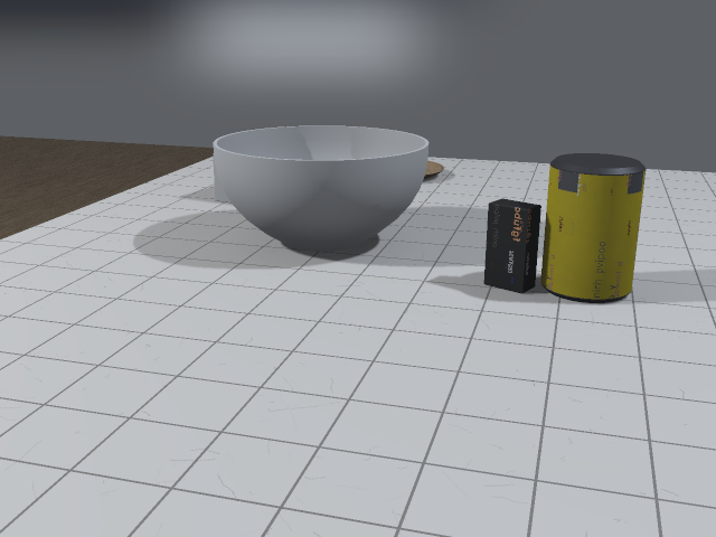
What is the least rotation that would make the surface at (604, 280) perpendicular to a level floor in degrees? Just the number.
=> 0
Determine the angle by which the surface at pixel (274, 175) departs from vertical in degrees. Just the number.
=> 4
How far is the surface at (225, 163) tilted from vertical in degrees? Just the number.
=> 4
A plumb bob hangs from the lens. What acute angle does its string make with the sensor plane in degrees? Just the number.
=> 18
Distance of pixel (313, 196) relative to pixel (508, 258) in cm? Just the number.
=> 17.5
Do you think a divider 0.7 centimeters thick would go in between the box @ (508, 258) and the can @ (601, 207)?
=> No.
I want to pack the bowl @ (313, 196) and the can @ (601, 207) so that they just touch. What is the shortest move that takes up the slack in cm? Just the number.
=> 12.9
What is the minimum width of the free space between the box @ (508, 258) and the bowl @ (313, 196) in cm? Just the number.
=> 9.3
